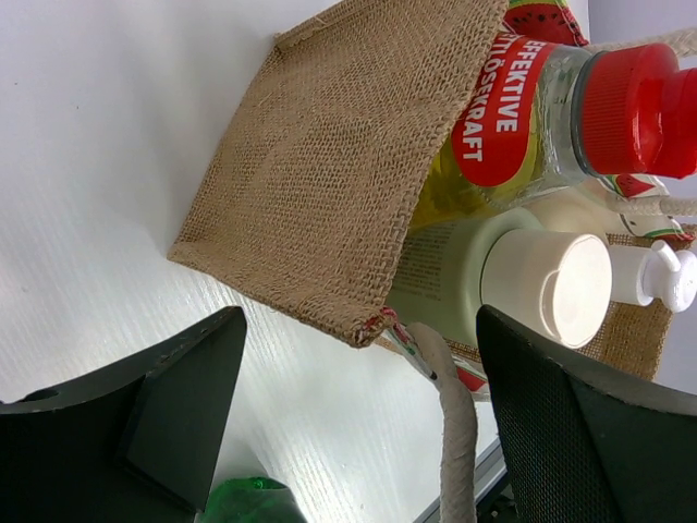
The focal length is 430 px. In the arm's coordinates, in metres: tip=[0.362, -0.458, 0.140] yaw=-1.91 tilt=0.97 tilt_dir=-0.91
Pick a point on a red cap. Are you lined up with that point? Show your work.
Red cap: at (639, 100)
Spot straight below the gripper: (356, 316)
Error right in the image ≈ 0.025 m
Error up in the image ≈ 0.061 m
Image right, in the arm's axes = (cos(yaw), sin(yaw)) = (cos(-1.91), sin(-1.91)) = (-0.333, -0.943)
Image up, in the arm's axes = (-sin(yaw), cos(yaw)) = (0.943, -0.333)
Move = error right × image right + error up × image up = 0.025 × (-0.333, -0.943) + 0.061 × (0.943, -0.333) = (0.049, -0.044) m
Goal = tip + move = (0.362, -0.458) + (0.049, -0.044) = (0.411, -0.502) m
Length of the move = √(0.049² + (-0.044)²) = 0.066 m
Lined up (within 0.02 m)? 0.066 ≥ 0.02, so no
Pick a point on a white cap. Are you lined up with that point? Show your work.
White cap: at (548, 278)
Spot straight below the gripper: (356, 316)
Error right in the image ≈ 0.059 m
Error up in the image ≈ 0.012 m
Image right, in the arm's axes = (cos(yaw), sin(yaw)) = (cos(-1.91), sin(-1.91)) = (-0.333, -0.943)
Image up, in the arm's axes = (-sin(yaw), cos(yaw)) = (0.943, -0.333)
Move = error right × image right + error up × image up = 0.059 × (-0.333, -0.943) + 0.012 × (0.943, -0.333) = (-0.008, -0.060) m
Goal = tip + move = (0.362, -0.458) + (-0.008, -0.060) = (0.354, -0.518) m
Length of the move = √((-0.008)² + (-0.060)²) = 0.061 m
Lined up (within 0.02 m)? 0.061 ≥ 0.02, so no
